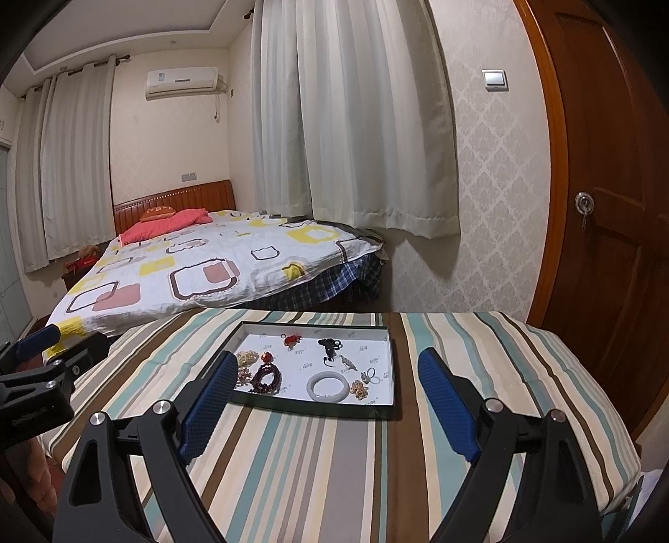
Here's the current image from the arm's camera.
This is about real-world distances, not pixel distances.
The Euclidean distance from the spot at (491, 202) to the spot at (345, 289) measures 0.670 meters.
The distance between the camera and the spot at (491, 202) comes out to 0.728 meters.
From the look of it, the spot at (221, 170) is 2.608 meters from the camera.
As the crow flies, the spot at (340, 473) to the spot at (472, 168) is 0.959 meters.
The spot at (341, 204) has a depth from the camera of 1.213 meters.
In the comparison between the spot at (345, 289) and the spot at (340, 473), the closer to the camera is the spot at (340, 473).
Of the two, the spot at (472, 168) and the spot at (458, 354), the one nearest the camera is the spot at (458, 354).
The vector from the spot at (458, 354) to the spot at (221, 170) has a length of 3.017 meters.
